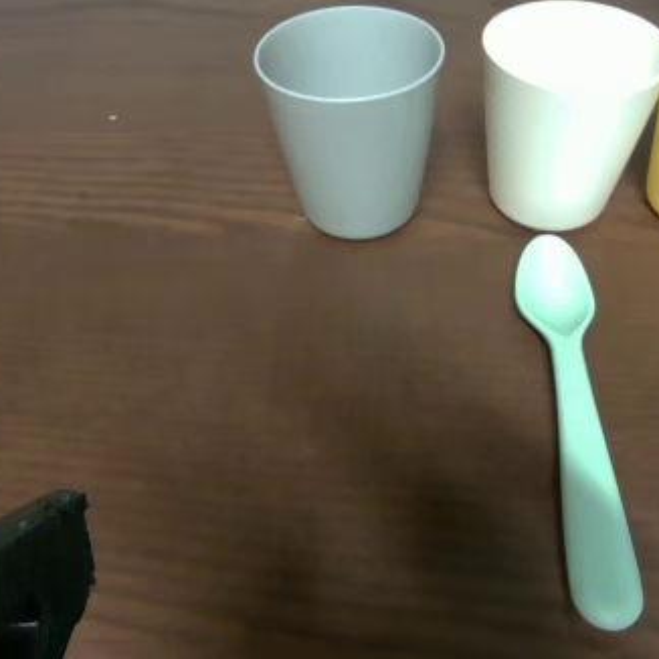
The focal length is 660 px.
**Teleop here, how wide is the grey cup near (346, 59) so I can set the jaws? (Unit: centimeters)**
around 6.4 centimeters

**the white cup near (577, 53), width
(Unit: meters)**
around 0.066 meters

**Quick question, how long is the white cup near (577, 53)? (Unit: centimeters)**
around 9.9 centimeters

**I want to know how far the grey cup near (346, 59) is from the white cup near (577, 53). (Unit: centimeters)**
around 10.7 centimeters

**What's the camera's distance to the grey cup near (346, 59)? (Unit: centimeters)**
around 30.1 centimeters

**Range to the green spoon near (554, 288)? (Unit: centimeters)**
around 28.1 centimeters

